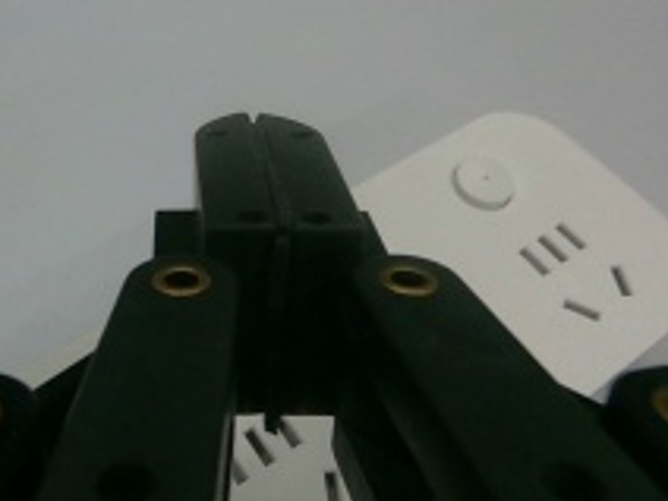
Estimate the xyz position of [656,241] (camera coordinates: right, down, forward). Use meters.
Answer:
(0.076, -0.003, 0.182)

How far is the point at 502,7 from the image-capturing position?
0.27 metres

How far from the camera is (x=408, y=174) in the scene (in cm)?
18.0

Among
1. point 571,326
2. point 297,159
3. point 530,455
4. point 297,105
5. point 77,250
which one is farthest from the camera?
point 297,105

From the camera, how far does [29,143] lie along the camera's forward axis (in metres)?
0.20

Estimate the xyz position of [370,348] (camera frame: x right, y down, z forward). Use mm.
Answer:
(3, 11, 77)

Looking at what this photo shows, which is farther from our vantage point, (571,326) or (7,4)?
(7,4)

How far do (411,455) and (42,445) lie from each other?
3.6 cm

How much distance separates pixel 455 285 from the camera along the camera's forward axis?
0.08 metres

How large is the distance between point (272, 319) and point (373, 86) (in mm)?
166

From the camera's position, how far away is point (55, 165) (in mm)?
199

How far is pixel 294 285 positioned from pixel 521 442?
0.117ft

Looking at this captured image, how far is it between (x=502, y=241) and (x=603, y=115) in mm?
100

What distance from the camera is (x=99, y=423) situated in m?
0.06

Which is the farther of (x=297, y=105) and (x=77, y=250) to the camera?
(x=297, y=105)

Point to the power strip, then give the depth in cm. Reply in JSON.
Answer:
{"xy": [549, 253], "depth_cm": 17.4}

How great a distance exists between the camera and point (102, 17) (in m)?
0.24

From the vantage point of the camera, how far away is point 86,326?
17.5cm
